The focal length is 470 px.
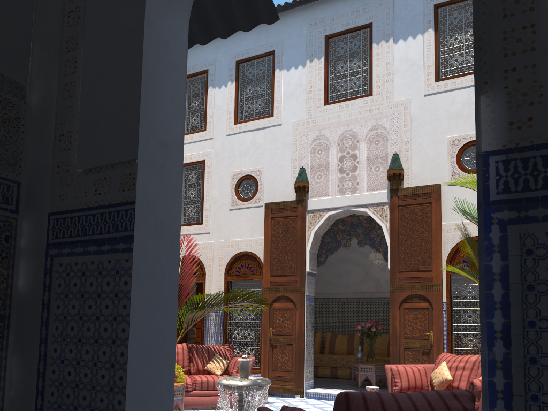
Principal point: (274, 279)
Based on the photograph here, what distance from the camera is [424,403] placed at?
1621 mm

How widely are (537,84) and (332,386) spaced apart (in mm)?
5921

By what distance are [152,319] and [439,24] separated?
737 cm

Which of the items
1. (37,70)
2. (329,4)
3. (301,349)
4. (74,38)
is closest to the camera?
(74,38)

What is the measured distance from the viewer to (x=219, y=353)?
5481 millimetres

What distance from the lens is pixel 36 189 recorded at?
54.2 inches

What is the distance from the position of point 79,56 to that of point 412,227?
4583 millimetres

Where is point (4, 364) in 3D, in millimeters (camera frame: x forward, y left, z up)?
(1334, 767, -242)

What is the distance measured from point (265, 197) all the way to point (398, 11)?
2807mm

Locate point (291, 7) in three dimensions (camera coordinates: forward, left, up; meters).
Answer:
(6.80, -0.25, 3.95)

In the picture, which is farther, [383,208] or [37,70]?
[383,208]

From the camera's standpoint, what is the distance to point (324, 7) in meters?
6.27

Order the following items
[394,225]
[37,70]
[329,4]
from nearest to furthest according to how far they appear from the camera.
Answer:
[37,70] → [394,225] → [329,4]

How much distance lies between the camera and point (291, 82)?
6382 millimetres

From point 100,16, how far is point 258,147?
5.36m

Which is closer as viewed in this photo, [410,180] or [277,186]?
[410,180]

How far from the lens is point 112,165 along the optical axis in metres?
1.22

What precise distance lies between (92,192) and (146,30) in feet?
1.44

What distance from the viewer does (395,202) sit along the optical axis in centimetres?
549

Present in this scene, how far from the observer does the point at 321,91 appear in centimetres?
615

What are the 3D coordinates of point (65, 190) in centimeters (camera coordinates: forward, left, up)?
(130, 58, 25)

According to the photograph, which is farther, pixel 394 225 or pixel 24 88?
pixel 394 225

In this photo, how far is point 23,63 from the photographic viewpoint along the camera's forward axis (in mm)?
1413
